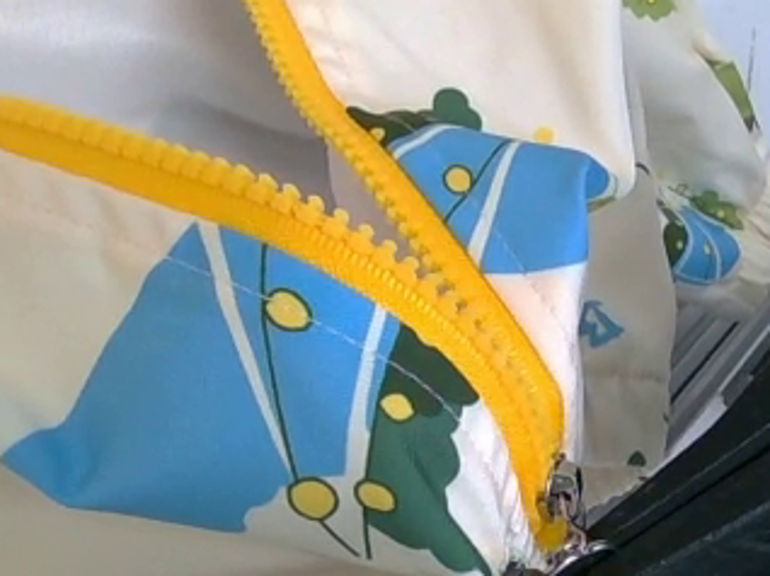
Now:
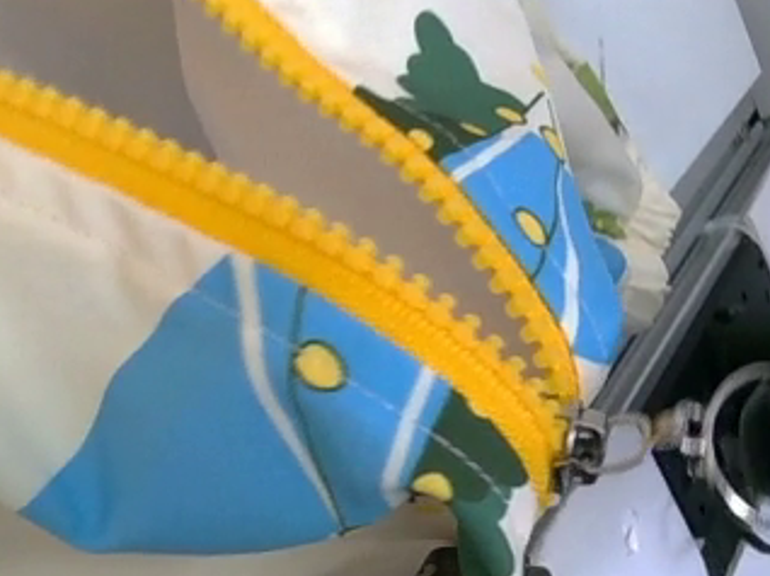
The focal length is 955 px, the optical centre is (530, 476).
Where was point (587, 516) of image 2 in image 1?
hidden
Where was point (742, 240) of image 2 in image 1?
out of view
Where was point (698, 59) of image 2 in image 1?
out of view
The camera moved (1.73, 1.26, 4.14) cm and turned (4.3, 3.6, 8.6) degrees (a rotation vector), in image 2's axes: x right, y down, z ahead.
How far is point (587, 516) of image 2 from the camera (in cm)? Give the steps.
In image 1: hidden, so can't triangulate
Depth ≈ 38.2 cm
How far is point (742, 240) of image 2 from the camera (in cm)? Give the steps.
In image 1: out of view, so can't triangulate
Depth ≈ 54.0 cm
